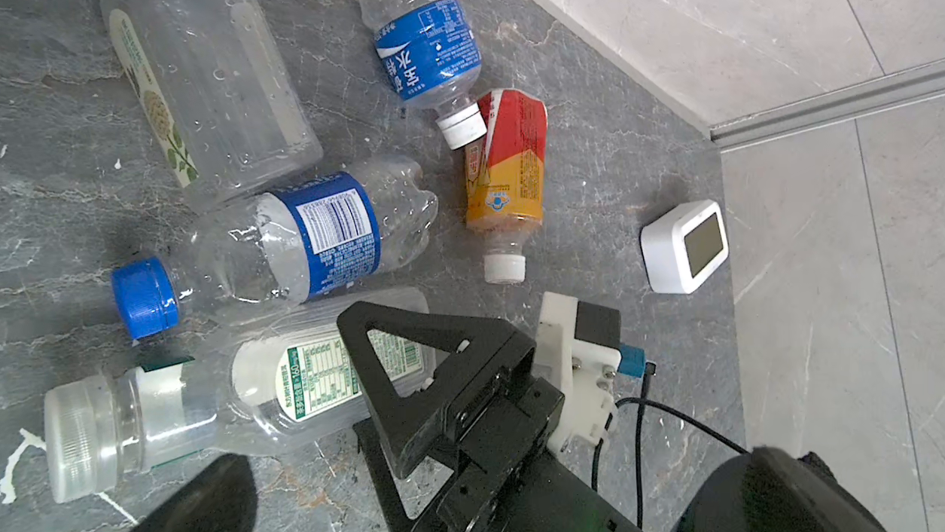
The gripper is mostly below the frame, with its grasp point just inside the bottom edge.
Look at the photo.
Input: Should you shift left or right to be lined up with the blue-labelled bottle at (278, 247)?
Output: Left.
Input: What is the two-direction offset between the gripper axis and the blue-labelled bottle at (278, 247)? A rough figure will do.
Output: 10 centimetres left, then 4 centimetres down.
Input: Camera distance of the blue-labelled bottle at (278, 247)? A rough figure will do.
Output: Approximately 24 centimetres.
